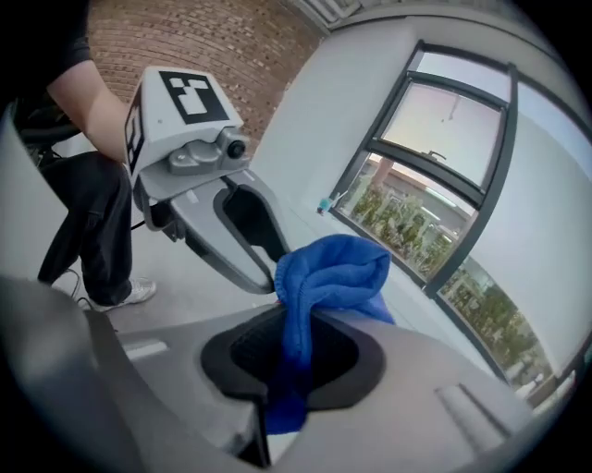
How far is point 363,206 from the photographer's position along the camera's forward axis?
1002mm

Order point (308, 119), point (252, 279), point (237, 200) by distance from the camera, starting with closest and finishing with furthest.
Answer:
point (252, 279) → point (237, 200) → point (308, 119)

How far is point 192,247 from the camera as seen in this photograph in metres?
0.09

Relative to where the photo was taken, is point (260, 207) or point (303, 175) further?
point (303, 175)

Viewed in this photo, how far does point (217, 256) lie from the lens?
8.4cm

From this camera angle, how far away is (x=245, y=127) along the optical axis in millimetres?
1292

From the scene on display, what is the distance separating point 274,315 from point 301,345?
3.2 cm

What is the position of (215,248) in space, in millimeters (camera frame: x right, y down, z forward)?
(-53, 7, 83)

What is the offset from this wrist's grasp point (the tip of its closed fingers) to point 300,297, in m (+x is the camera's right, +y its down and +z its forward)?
(0.009, -0.008, -0.008)

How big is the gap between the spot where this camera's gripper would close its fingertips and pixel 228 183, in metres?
0.12

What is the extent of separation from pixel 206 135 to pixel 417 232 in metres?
1.07

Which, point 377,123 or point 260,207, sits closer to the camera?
point 260,207

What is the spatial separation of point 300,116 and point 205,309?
1.63 metres

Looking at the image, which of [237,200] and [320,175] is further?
[320,175]

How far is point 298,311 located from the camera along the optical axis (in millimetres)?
94

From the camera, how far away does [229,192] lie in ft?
0.35

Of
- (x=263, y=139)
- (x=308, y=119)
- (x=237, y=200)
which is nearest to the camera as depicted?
(x=237, y=200)

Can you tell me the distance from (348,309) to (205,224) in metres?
0.12

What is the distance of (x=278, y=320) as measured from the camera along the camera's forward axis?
88 millimetres

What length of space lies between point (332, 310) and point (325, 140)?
1.20 metres

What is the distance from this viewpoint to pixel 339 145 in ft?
3.01

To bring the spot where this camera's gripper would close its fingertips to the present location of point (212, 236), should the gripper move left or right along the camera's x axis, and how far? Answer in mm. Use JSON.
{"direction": "left", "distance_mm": 49}

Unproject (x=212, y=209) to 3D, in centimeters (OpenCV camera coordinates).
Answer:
(-6.1, -2.0, 9.0)

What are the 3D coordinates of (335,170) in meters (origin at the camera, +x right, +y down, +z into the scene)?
(0.287, -0.507, 0.985)

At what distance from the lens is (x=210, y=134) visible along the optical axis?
7.9 centimetres

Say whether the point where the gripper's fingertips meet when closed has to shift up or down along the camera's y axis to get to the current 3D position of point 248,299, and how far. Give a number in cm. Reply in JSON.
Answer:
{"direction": "down", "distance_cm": 23.4}

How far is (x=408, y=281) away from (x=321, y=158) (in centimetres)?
101.8
